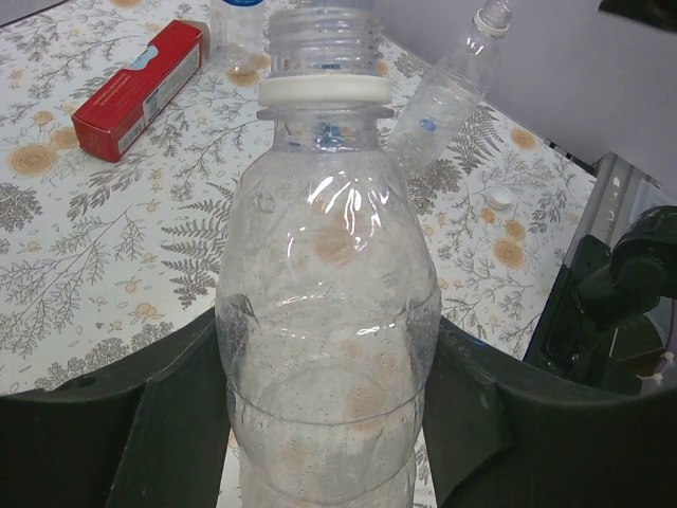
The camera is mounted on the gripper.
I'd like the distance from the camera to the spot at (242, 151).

48 centimeters.

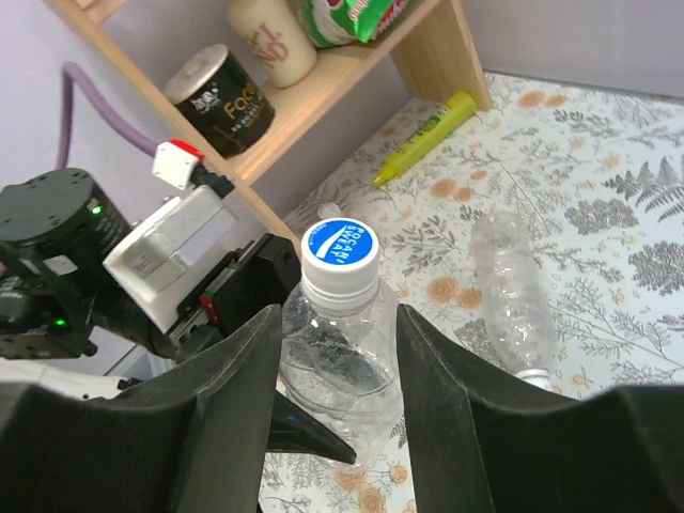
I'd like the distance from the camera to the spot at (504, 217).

49 centimeters.

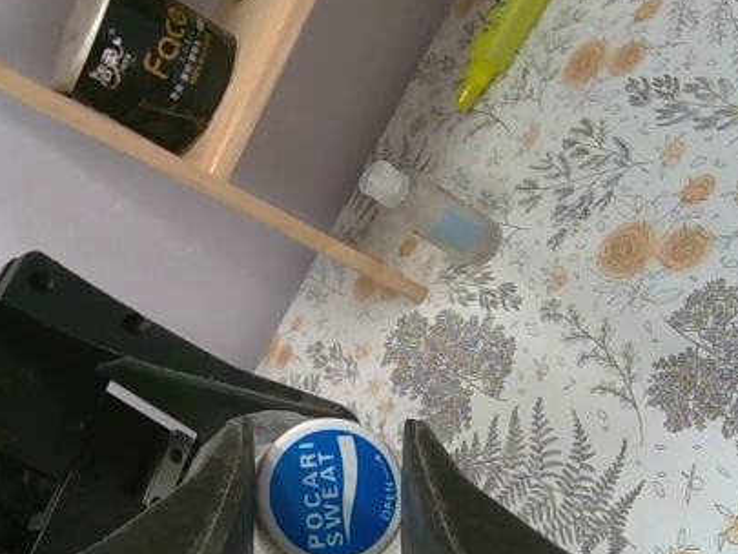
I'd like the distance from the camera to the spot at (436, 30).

79 centimeters.

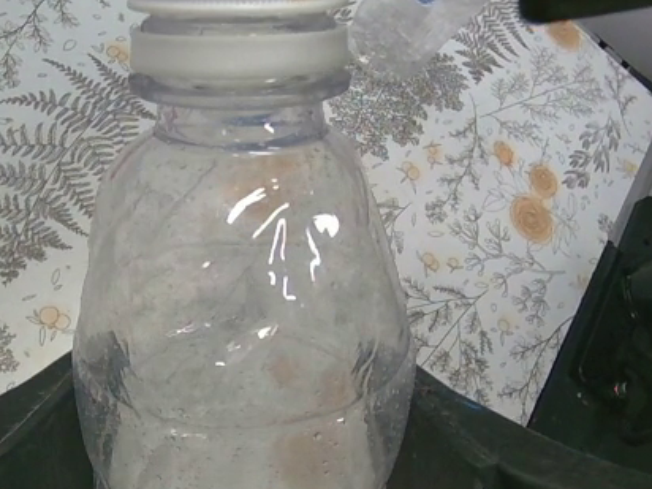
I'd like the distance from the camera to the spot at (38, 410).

9 centimeters.

